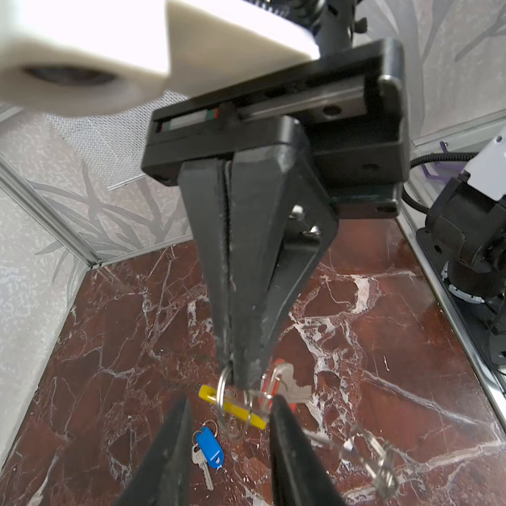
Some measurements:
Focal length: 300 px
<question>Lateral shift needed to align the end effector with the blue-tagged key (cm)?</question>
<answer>2.8 centimeters to the left</answer>
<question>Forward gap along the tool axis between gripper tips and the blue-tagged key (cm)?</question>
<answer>About 17.4 centimeters</answer>
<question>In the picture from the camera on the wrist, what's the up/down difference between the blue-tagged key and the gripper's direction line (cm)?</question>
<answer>30.2 centimeters down</answer>
